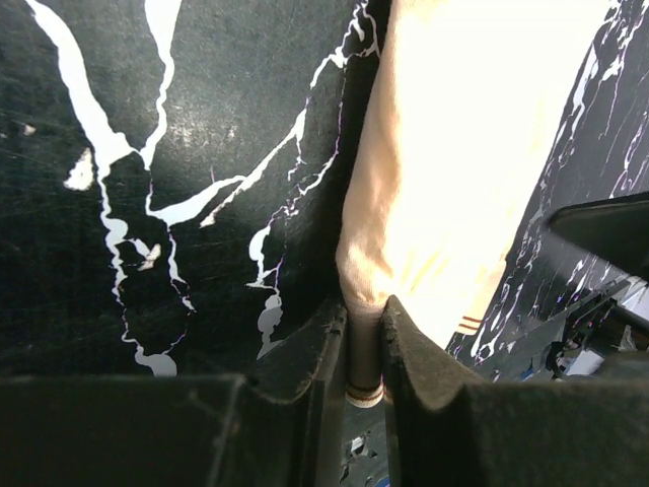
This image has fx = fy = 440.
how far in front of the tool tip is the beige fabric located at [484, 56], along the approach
Around 3.6 cm to go.
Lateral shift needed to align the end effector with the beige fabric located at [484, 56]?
About 3.4 cm to the right.
